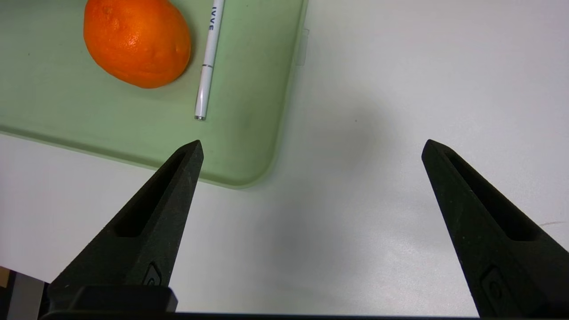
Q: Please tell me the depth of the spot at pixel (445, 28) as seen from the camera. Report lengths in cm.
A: 21.8 centimetres, roughly.
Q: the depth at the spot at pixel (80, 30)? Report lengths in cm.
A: It's about 28.8 centimetres away.
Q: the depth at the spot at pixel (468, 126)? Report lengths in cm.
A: About 21.3 centimetres.
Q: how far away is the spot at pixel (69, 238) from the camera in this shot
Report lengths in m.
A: Maybe 0.289 metres.
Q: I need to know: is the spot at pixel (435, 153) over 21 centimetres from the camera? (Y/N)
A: N.
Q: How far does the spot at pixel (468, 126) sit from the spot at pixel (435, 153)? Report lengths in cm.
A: 13.9 centimetres
